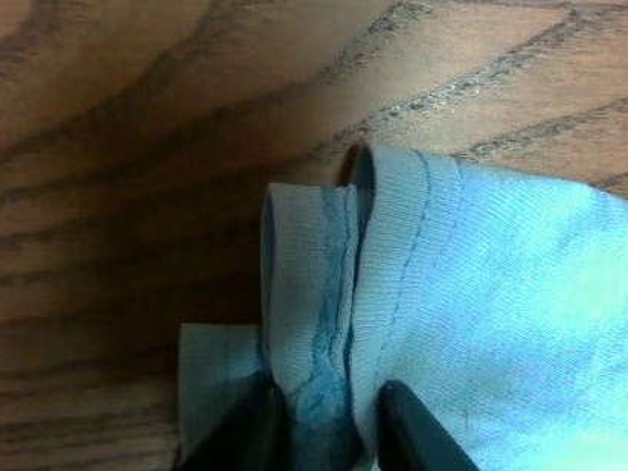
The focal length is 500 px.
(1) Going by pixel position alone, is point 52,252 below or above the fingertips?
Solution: In the image, point 52,252 is above the fingertips.
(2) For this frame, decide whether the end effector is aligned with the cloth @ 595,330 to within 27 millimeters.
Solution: nope
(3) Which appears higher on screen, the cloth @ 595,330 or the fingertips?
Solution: The cloth @ 595,330 is higher in the photo.
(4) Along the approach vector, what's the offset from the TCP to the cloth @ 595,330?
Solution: Close to 0.008 meters.
